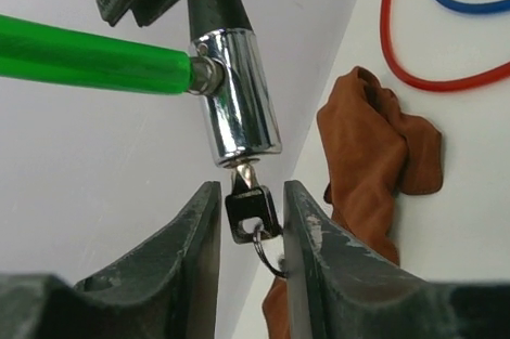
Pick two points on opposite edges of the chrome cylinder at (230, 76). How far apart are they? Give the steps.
Physical size ≈ 4.0 cm
Edges: (220, 29), (249, 159)
Apparent size = sqrt((249 - 220)^2 + (159 - 29)^2) = 133 px
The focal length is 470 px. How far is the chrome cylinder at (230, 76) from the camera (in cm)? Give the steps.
Distance from the camera = focal length * physical size / apparent size = 470 * 4.0 / 133 = 14.1 cm
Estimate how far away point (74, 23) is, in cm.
65.6
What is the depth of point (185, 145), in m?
0.705
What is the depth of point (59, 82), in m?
0.101
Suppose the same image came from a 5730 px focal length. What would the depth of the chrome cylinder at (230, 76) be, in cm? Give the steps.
Distance from the camera = focal length * physical size / apparent size = 5730 * 4.0 / 133 = 172.3 cm
